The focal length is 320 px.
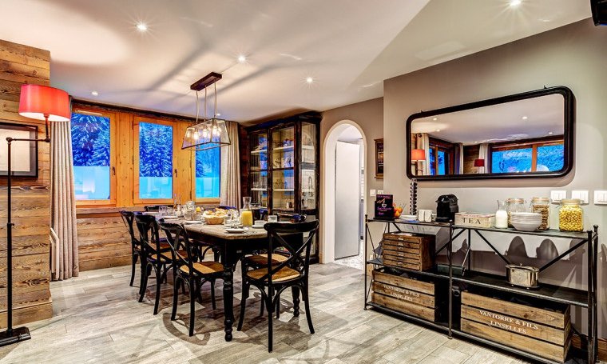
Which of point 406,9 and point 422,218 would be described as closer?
point 406,9

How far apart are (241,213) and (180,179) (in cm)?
316

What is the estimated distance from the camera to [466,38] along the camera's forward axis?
9.01 feet

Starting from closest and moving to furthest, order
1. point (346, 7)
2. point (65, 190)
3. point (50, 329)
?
point (346, 7) < point (50, 329) < point (65, 190)

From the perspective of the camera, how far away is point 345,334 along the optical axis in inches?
108

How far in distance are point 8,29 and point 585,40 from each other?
182 inches

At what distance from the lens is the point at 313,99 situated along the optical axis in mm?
4691

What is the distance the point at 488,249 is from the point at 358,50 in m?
2.23

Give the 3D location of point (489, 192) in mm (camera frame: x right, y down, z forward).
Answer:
(1740, 97, 2975)

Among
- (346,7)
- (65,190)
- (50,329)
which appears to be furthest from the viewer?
(65,190)

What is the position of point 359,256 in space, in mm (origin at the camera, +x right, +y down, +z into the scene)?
(1034, 1384, 5941)

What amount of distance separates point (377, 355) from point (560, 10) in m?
2.86

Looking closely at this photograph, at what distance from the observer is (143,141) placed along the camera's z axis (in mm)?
5418

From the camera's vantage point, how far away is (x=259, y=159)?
612cm

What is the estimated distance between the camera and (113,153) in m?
5.09

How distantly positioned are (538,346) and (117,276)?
15.8ft

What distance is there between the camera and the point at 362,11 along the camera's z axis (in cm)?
234

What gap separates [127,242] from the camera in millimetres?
5141

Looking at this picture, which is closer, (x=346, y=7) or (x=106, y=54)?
(x=346, y=7)

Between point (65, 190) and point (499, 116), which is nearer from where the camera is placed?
point (499, 116)

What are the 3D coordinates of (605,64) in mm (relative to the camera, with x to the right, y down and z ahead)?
(2264, -882, 2395)

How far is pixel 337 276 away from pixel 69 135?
4256 mm

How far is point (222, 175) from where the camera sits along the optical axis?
6.22m
